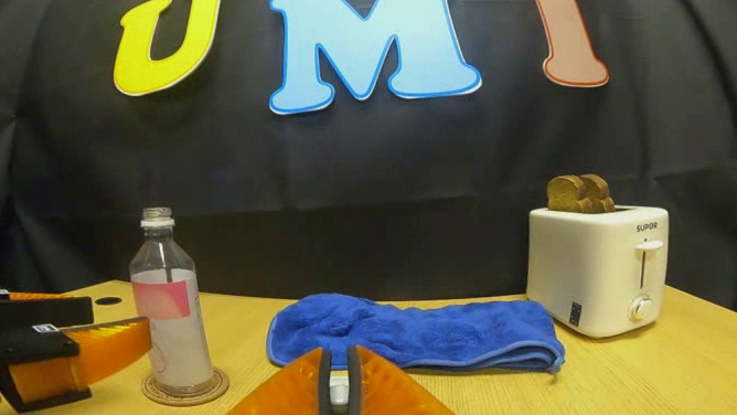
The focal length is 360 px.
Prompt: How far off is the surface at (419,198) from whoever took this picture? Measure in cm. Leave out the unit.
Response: 56.6

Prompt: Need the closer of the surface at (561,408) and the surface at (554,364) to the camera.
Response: surface at (561,408)

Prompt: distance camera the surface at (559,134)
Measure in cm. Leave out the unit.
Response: 54.8

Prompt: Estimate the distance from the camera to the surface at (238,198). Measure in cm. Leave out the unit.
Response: 59.3

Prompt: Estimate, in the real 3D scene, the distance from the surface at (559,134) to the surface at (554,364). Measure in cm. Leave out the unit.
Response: 46.0

